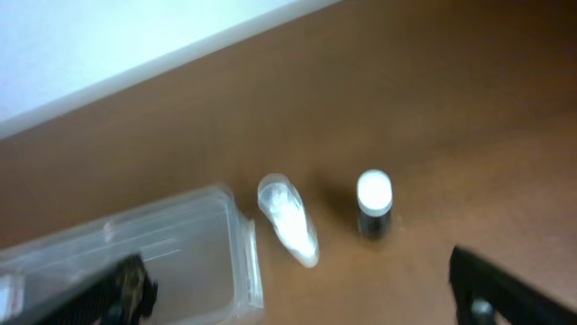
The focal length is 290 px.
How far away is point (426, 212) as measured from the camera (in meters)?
0.348

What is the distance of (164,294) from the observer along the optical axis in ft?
1.239

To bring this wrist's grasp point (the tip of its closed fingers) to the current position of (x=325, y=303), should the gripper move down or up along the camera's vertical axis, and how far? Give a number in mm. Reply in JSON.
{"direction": "down", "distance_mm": 125}

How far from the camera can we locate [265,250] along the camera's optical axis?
0.374m

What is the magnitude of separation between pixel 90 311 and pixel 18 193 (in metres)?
0.649

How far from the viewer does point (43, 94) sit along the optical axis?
2.022 feet

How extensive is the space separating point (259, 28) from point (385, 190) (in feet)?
1.564

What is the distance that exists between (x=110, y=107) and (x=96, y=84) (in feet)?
0.267

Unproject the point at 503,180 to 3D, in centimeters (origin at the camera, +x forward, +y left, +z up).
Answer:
(34.5, -25.9, -2.2)

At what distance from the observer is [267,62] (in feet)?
1.789

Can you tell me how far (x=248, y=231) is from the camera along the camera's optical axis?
14.13 inches

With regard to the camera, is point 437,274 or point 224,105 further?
point 224,105

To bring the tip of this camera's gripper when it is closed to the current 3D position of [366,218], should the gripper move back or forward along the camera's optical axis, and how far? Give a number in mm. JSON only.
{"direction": "forward", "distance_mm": 192}

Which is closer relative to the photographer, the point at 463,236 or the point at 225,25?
the point at 463,236

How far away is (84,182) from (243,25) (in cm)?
42.6

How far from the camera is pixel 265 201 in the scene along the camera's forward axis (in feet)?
0.845

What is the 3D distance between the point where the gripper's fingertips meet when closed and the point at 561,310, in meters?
0.066

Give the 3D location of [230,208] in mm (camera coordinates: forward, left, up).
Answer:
(312, 59, -50)

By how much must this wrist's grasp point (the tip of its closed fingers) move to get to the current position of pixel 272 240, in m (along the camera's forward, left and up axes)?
(0.284, 0.017, -0.067)

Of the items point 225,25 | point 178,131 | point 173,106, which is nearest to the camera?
point 178,131

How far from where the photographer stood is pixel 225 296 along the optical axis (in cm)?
35.9

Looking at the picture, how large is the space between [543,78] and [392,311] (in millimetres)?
373

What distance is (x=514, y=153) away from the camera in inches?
14.05

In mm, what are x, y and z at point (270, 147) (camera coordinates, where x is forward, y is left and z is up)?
(451, 24, 21)

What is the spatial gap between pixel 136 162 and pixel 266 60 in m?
0.297

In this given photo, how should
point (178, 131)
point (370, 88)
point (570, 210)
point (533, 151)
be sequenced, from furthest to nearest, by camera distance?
point (178, 131) → point (370, 88) → point (533, 151) → point (570, 210)

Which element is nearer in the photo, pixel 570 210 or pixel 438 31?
pixel 570 210
